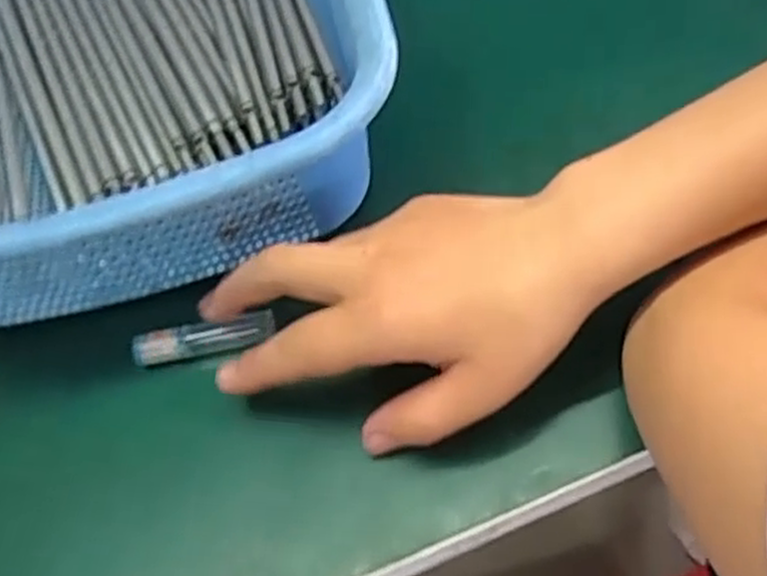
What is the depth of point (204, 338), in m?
0.337
